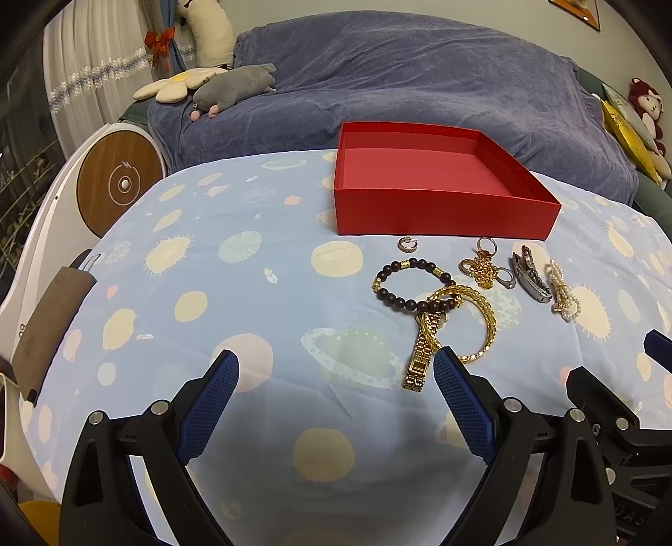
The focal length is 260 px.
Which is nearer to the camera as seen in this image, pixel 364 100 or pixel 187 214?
pixel 187 214

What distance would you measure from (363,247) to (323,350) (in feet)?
0.34

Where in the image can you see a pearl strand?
(561, 290)

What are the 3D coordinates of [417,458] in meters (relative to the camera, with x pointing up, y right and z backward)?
(-0.098, 0.044, -0.116)

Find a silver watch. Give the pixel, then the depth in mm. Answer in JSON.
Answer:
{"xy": [531, 275], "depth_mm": 187}

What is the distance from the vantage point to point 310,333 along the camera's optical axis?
177mm

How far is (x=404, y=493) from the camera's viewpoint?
102 mm

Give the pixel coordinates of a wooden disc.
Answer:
[120,181]

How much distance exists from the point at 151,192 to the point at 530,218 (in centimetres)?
61.4

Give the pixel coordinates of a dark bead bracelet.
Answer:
(410,282)

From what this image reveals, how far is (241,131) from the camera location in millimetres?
804

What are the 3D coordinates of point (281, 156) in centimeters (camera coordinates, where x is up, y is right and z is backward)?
(21.8, -9.8, -40.7)

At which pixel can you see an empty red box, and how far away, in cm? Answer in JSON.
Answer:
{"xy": [441, 210], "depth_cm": 21.4}

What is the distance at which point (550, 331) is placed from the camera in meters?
0.16

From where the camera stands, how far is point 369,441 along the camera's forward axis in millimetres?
126

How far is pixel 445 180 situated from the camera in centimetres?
31.1

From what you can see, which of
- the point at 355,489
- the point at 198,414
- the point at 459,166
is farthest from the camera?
the point at 459,166

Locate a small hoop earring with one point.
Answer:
(406, 245)

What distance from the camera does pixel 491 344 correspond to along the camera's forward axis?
15.4 cm

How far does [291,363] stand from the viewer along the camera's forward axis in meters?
0.16

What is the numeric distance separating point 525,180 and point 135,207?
62.8 centimetres

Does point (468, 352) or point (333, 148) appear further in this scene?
point (333, 148)

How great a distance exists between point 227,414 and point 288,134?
0.89 metres
